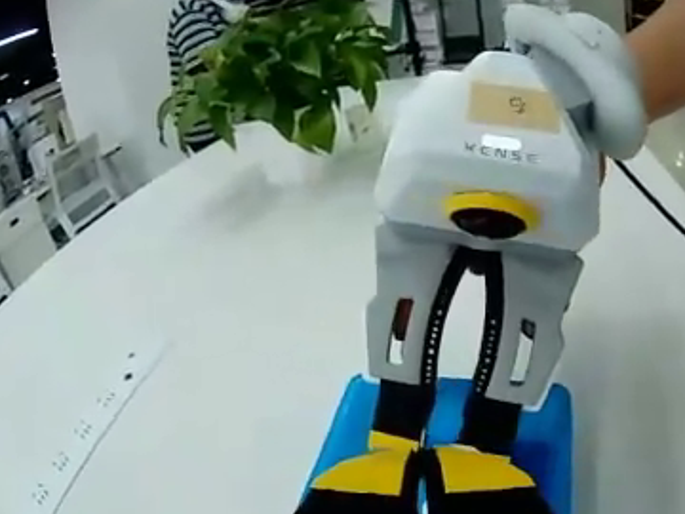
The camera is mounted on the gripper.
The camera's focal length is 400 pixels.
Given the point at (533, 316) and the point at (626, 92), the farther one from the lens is the point at (533, 316).
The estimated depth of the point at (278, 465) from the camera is 24 centimetres.
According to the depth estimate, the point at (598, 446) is 19 centimetres from the camera.
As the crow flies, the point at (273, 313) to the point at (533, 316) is 28 centimetres.
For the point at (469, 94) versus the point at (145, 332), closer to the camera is the point at (469, 94).
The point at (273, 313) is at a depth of 39 centimetres.
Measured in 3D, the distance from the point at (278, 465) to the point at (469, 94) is 24 centimetres.
